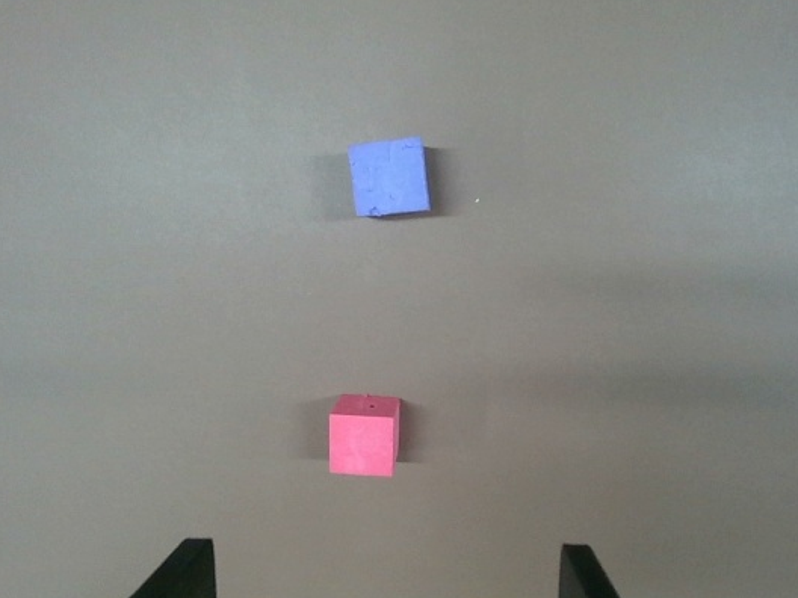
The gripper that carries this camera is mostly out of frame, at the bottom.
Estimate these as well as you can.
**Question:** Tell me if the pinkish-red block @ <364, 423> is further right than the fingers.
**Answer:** no

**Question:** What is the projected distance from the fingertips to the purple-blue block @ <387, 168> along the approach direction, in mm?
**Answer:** That'd be 339 mm.

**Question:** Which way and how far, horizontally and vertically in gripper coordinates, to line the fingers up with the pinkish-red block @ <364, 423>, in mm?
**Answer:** The alignment correction needed for the pinkish-red block @ <364, 423> in the gripper frame is 45 mm to the left and 33 mm down.

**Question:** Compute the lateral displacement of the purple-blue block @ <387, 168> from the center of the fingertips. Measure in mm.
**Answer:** Roughly 21 mm to the left for the purple-blue block @ <387, 168>.

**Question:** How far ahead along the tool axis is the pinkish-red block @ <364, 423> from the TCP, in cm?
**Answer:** 37.2 cm forward.

